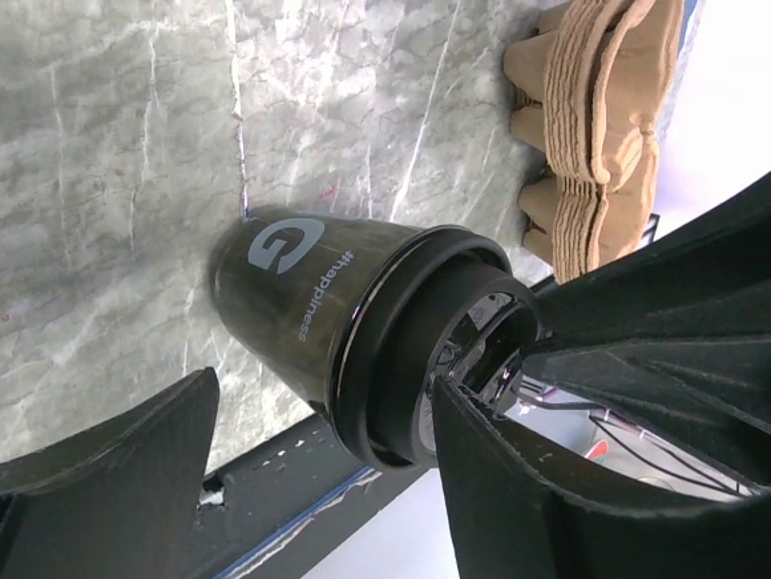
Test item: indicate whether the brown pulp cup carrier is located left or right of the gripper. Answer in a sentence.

Relative to my fingers, the brown pulp cup carrier is on my right.

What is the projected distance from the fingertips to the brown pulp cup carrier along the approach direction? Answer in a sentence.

The along-axis distance from the fingertips to the brown pulp cup carrier works out to 0.196 m.

